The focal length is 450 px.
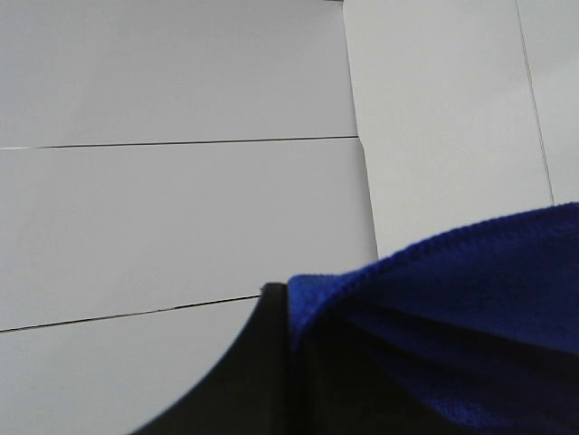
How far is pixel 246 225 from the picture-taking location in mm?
1101

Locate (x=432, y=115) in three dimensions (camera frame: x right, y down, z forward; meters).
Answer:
(0.290, -0.165, 0.898)

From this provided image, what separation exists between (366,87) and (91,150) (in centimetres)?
69.4

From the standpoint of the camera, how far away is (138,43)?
3.680ft

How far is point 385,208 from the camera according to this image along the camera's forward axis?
1.109 meters

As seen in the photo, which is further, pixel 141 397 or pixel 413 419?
pixel 141 397

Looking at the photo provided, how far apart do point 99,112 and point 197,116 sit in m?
0.230

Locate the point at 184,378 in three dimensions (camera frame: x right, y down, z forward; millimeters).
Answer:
(-233, 404, 1008)

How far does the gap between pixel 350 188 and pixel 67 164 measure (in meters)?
0.691

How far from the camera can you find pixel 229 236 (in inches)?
42.76

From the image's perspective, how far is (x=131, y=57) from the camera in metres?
1.112

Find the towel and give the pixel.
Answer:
[470, 299]

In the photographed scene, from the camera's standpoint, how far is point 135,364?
3.252ft

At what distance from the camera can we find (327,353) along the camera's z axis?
8.2 cm

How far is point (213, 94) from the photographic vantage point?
114.5 cm

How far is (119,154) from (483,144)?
792mm

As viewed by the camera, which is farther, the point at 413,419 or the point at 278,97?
the point at 278,97
